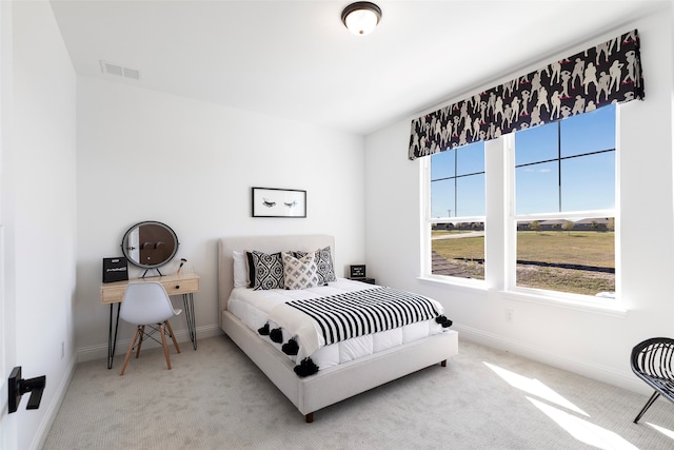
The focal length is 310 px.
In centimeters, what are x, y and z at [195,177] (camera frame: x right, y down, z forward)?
(-166, -55, 360)

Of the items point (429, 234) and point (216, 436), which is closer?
point (216, 436)

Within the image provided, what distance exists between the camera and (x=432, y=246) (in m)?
4.11

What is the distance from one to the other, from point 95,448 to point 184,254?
6.52 ft

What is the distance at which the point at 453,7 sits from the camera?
214 cm

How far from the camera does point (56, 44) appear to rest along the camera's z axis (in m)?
2.31

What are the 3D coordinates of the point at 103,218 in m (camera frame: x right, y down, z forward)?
(-2.35, -0.06, 3.11)

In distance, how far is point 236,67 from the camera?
292 cm

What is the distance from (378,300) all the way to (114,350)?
8.59 ft

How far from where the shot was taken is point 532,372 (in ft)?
8.80

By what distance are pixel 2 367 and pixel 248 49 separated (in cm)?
264

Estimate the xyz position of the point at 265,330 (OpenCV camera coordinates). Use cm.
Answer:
(-59, 87, 254)

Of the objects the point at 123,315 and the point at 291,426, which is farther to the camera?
the point at 123,315

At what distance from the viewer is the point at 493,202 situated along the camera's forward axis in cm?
329

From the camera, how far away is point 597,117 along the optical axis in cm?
262

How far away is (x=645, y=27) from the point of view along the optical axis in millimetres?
2275

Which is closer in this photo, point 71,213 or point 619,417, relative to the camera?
point 619,417

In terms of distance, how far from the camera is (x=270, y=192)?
411 centimetres

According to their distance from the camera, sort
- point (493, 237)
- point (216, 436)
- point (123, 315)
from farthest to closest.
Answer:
point (493, 237)
point (123, 315)
point (216, 436)

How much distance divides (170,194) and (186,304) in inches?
49.3

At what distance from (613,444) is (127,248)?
164 inches

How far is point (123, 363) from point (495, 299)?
3.70 metres

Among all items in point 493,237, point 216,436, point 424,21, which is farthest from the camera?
point 493,237
